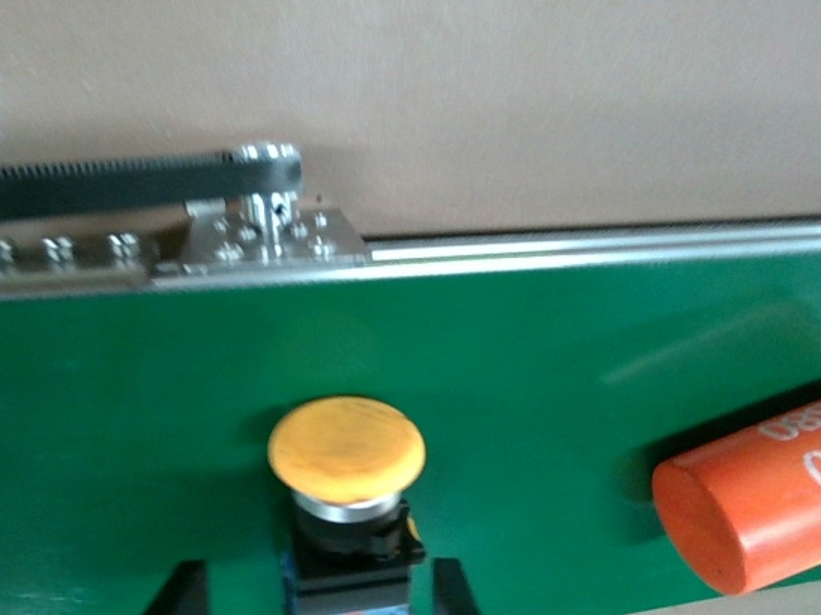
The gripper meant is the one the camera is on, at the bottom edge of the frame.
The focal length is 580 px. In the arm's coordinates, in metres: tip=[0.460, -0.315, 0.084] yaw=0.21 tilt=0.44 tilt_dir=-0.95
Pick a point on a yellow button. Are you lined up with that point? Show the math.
Yellow button: at (344, 450)
Spot straight below the gripper: (320, 586)
Error right in the image ~ 0.010 m
Error up in the image ~ 0.041 m
Image right, in the arm's axes = (cos(yaw), sin(yaw)) = (cos(0.21), sin(0.21)) = (0.978, 0.208)
Image up, in the arm's axes = (-sin(yaw), cos(yaw)) = (-0.208, 0.978)
Move = error right * image right + error up * image up = 0.010 * (0.978, 0.208) + 0.041 * (-0.208, 0.978) = (0.001, 0.042) m
Target = tip + move = (0.460, -0.315) + (0.001, 0.042) = (0.461, -0.273) m
Length of the move = sqrt(0.001**2 + 0.042**2) = 0.042 m
Lined up (within 0.02 m)? 0.042 >= 0.02, so no
